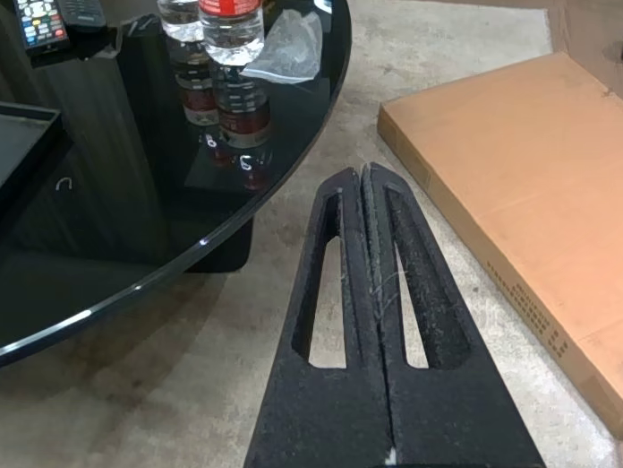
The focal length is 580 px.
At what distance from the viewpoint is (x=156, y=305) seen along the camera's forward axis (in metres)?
0.937

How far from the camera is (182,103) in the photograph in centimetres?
57.9

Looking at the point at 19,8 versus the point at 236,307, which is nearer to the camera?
the point at 19,8

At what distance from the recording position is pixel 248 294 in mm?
945

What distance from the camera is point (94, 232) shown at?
0.466m

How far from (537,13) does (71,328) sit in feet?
4.862

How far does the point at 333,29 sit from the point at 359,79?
27.33 inches

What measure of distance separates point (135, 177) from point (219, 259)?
48.1 centimetres

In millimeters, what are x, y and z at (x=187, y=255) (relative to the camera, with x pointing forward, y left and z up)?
(455, 98, -16)

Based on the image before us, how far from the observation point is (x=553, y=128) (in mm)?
1078

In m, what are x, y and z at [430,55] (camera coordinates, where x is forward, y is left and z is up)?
(1.393, -0.290, 0.437)

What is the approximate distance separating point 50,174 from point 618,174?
0.909 meters

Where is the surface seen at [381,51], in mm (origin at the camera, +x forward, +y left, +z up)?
(1402, -171, 448)

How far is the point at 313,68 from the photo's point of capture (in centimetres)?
60.2

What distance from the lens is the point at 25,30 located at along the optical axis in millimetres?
650

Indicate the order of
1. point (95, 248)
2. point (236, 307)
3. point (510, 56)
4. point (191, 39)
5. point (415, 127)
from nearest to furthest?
1. point (95, 248)
2. point (191, 39)
3. point (236, 307)
4. point (415, 127)
5. point (510, 56)

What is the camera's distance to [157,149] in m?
0.533

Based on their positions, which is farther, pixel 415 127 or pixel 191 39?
pixel 415 127

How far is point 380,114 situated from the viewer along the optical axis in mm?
1157

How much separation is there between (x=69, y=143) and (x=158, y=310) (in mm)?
442

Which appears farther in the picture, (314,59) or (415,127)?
(415,127)

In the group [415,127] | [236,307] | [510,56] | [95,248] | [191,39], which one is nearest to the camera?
[95,248]

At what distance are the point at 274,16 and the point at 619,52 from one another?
1.095m
